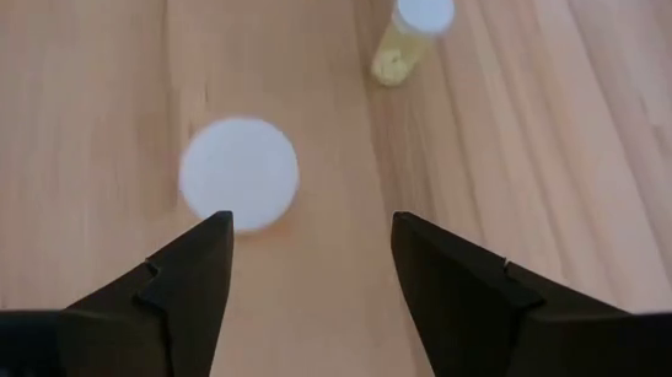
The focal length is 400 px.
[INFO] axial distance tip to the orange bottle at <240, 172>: 0.043 meters
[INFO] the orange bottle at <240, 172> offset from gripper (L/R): Left 0.025 meters
